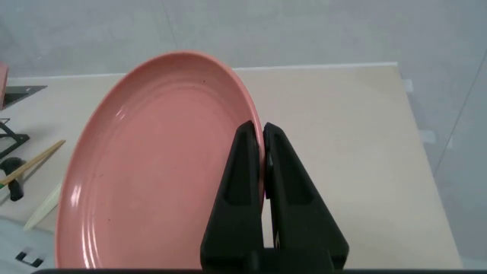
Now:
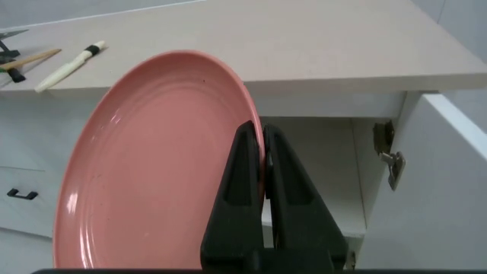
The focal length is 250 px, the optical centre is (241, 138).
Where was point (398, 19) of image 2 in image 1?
[401, 186]
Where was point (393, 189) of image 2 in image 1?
out of view
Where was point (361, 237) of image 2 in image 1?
out of view
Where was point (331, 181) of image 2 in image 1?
out of view
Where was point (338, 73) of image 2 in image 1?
out of view
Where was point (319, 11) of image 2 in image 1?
[318, 136]
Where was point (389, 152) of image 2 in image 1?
out of view
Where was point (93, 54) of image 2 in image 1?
hidden
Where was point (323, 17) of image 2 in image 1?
[319, 154]
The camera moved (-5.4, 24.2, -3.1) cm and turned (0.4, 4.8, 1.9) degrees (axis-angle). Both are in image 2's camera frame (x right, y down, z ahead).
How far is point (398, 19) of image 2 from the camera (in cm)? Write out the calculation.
Match in image 1: (401, 186)
Lens distortion: small
Without the rotation = (401, 186) rotated by (-0.4, -4.8, -1.9) degrees = (375, 181)
Parallax in y = 181 − 19 = 162 px
Pixels from centre = 181 − 138 = 43 px
Depth = (focal length × move down − pixels from centre × move ahead) / parallax = (250 × 24.2 − 43 × (-3.1)) / 162 = (6050 − (-133.3)) / 162 = 6183.3 / 162 = 38.2 cm
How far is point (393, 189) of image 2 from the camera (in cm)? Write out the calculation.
Match in image 1: out of view, so can't triangulate
Depth ≈ 33.2 cm
